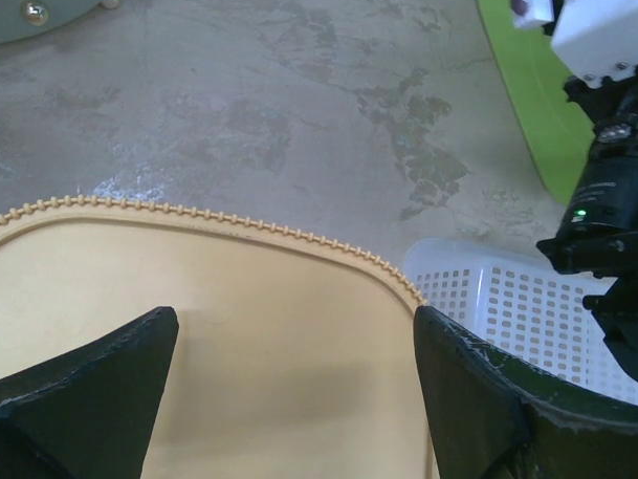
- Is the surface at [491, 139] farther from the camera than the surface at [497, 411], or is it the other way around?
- The surface at [491, 139]
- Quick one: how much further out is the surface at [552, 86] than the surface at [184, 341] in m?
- 0.355m
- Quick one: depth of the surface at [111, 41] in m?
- 0.488m
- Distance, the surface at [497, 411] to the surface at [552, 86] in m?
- 0.537m
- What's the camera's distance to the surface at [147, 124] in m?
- 0.479m
